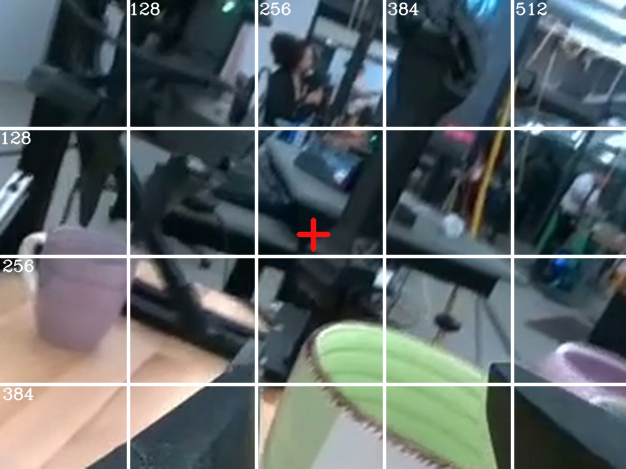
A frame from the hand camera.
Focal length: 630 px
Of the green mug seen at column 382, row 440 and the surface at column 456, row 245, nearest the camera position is the green mug seen at column 382, row 440.
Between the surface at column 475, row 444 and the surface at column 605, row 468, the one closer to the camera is the surface at column 605, row 468.
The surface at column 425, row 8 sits 0.586 metres from the camera.
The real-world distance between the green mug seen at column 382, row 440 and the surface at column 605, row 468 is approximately 0.089 metres.
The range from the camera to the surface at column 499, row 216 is 5.341 metres.
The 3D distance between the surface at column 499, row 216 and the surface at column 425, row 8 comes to 4.982 metres.
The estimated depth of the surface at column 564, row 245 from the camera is 5.257 metres.
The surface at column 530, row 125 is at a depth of 5.139 metres.
